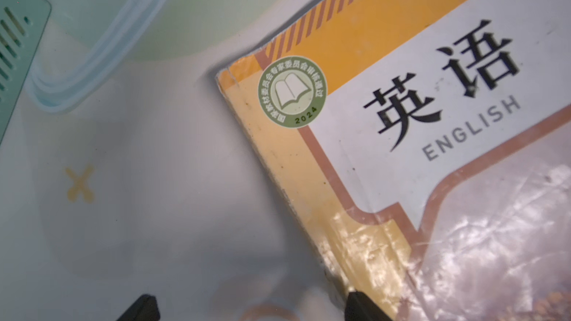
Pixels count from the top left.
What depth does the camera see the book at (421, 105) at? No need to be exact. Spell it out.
ten centimetres

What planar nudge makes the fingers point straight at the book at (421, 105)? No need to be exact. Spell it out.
right seven centimetres; up six centimetres

